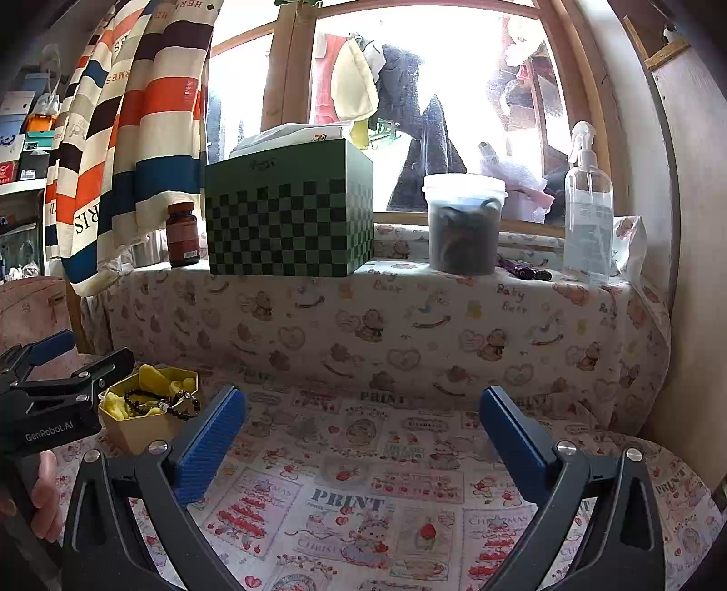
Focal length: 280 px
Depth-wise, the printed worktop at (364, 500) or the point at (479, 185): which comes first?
printed worktop at (364, 500)

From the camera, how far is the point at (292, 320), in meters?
0.313

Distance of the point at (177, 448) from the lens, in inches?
2.4

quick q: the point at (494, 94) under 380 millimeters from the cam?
no

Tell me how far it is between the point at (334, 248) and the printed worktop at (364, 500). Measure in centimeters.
21.4

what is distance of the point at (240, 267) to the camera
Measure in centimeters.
28.5

